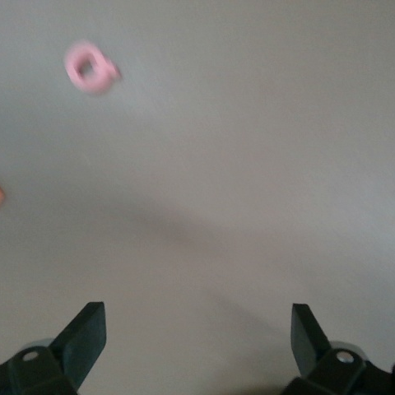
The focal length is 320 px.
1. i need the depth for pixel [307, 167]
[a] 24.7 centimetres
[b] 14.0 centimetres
a
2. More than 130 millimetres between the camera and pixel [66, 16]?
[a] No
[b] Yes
b
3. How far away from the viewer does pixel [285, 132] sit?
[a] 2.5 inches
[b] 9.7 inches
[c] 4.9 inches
b
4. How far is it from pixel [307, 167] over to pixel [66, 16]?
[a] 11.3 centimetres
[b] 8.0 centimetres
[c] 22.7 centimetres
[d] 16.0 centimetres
c
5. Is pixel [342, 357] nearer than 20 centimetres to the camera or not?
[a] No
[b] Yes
b
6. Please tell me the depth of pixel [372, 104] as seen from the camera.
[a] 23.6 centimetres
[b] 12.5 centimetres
a
